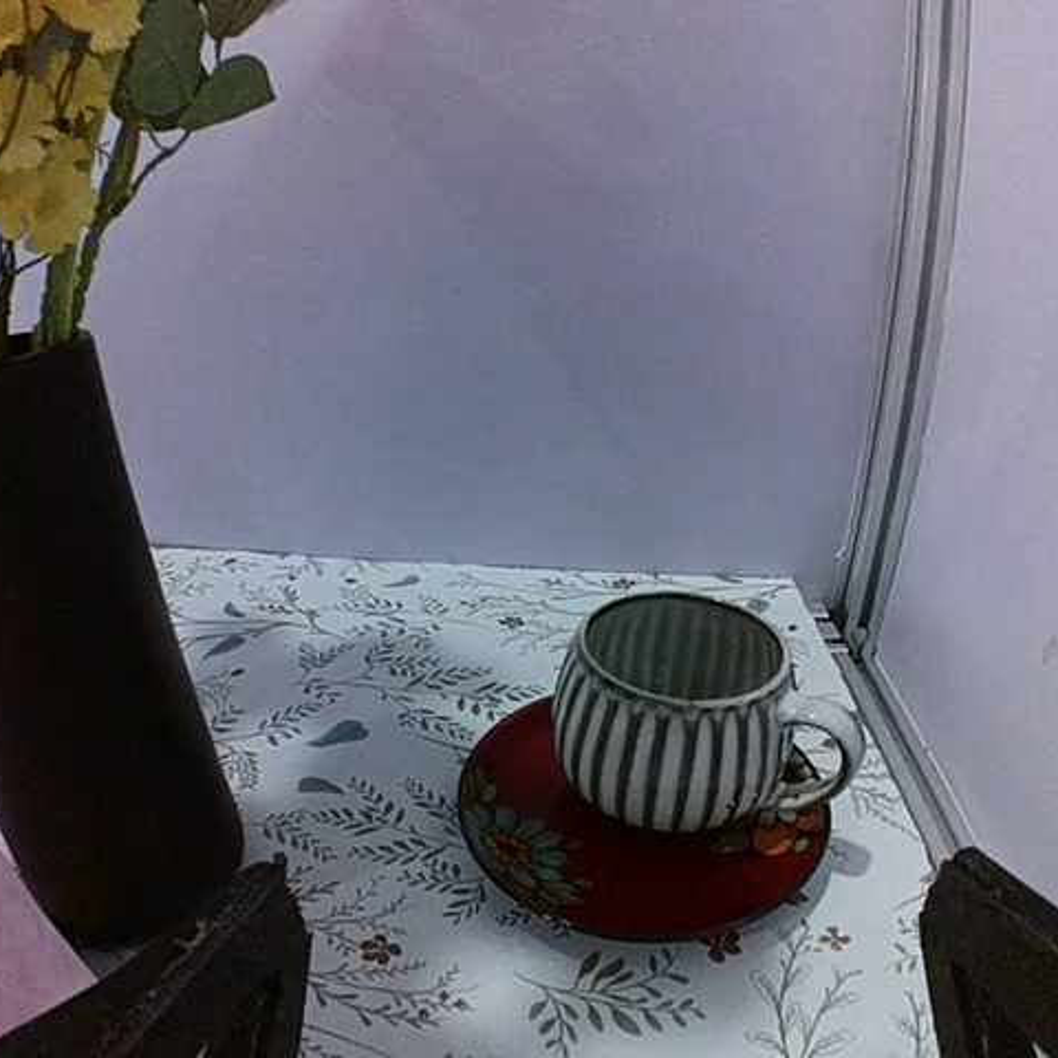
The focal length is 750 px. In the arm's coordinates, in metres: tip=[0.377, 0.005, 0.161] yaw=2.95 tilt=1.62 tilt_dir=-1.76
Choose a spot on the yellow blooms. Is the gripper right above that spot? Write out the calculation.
Yellow blooms: pixel (7, 135)
Spot straight below the gripper: below the picture
Gap right in the picture ≈ -0.135 m
Gap up in the picture ≈ 0.067 m
Picture right, in the arm's axes = (cos(yaw), sin(yaw)) = (cos(2.95), sin(2.95)) = (-0.982, 0.190)
Picture up, in the arm's axes = (-sin(yaw), cos(yaw)) = (-0.190, -0.982)
Move = gap right × picture right + gap up × picture up = -0.135 × (-0.982, 0.190) + 0.067 × (-0.190, -0.982) = (0.120, -0.091) m
Goal = tip + move = (0.377, 0.005) + (0.120, -0.091) = (0.497, -0.086) m
Distance to move = √(0.120² + (-0.091)²) = 0.151 m
Lined up (within 0.02 m)? 0.151 ≥ 0.02, so no
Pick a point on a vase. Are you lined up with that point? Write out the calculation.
Vase: pixel (51, 662)
Spot straight below the gripper: below the picture
Gap right in the picture ≈ -0.160 m
Gap up in the picture ≈ 0.081 m
Picture right, in the arm's axes = (cos(yaw), sin(yaw)) = (cos(2.95), sin(2.95)) = (-0.982, 0.190)
Picture up, in the arm's axes = (-sin(yaw), cos(yaw)) = (-0.190, -0.982)
Move = gap right × picture right + gap up × picture up = -0.160 × (-0.982, 0.190) + 0.081 × (-0.190, -0.982) = (0.142, -0.110) m
Goal = tip + move = (0.377, 0.005) + (0.142, -0.110) = (0.519, -0.105) m
Distance to move = √(0.142² + (-0.110)²) = 0.180 m
Lined up (within 0.02 m)? 0.180 ≥ 0.02, so no
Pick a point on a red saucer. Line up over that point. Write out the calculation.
Red saucer: pixel (558, 849)
Spot straight below the gripper: below the picture
Gap right in the picture ≈ -0.013 m
Gap up in the picture ≈ 0.148 m
Picture right, in the arm's axes = (cos(yaw), sin(yaw)) = (cos(2.95), sin(2.95)) = (-0.982, 0.190)
Picture up, in the arm's axes = (-sin(yaw), cos(yaw)) = (-0.190, -0.982)
Move = gap right × picture right + gap up × picture up = -0.013 × (-0.982, 0.190) + 0.148 × (-0.190, -0.982) = (-0.015, -0.148) m
Goal = tip + move = (0.377, 0.005) + (-0.015, -0.148) = (0.362, -0.143) m
Distance to move = √((-0.015)² + (-0.148)²) = 0.149 m
Lined up to begin with (within 0.02 m)? 0.149 ≥ 0.02, so no
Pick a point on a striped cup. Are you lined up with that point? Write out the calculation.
Striped cup: pixel (679, 706)
Spot straight below the gripper: below the picture
Gap right in the picture ≈ 0.028 m
Gap up in the picture ≈ 0.148 m
Picture right, in the arm's axes = (cos(yaw), sin(yaw)) = (cos(2.95), sin(2.95)) = (-0.982, 0.190)
Picture up, in the arm's axes = (-sin(yaw), cos(yaw)) = (-0.190, -0.982)
Move = gap right × picture right + gap up × picture up = 0.028 × (-0.982, 0.190) + 0.148 × (-0.190, -0.982) = (-0.056, -0.140) m
Goal = tip + move = (0.377, 0.005) + (-0.056, -0.140) = (0.321, -0.135) m
Distance to move = √((-0.056)² + (-0.140)²) = 0.151 m
Lined up (within 0.02 m)? 0.151 ≥ 0.02, so no
